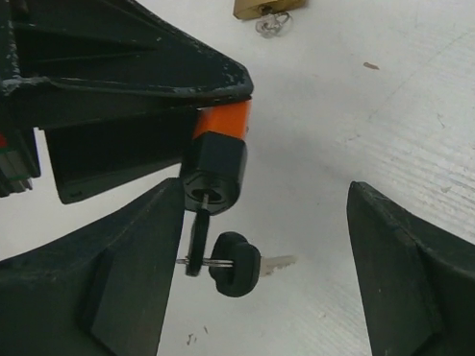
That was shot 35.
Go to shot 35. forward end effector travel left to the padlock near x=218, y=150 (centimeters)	1.2
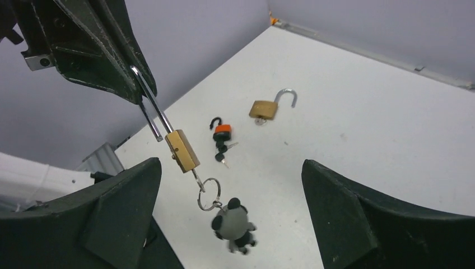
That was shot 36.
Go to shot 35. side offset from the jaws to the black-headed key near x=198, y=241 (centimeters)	left by 2.5
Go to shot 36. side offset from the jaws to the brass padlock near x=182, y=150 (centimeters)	left by 2.9
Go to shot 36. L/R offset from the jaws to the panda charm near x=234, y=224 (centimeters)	right by 0.2
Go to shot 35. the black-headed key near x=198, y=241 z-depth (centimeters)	15.8
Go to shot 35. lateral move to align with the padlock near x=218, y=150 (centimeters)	left by 1.7
